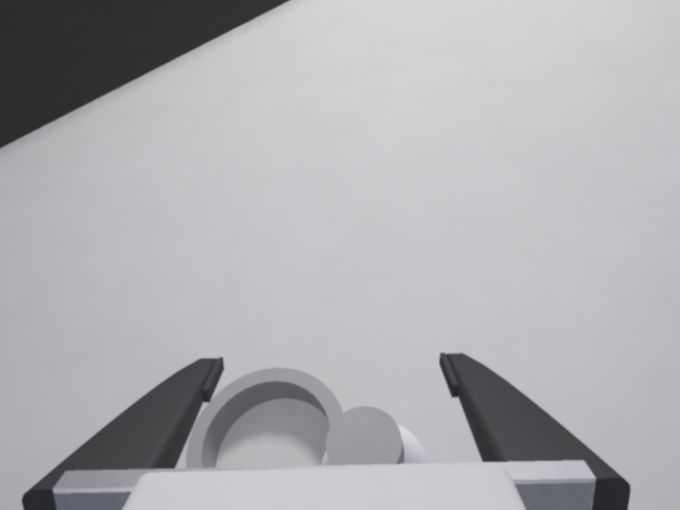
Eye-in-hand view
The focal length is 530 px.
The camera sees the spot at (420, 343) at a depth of 35.5 cm.
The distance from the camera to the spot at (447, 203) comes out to 43.5 cm.
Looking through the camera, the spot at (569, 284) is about 36.4 cm away.
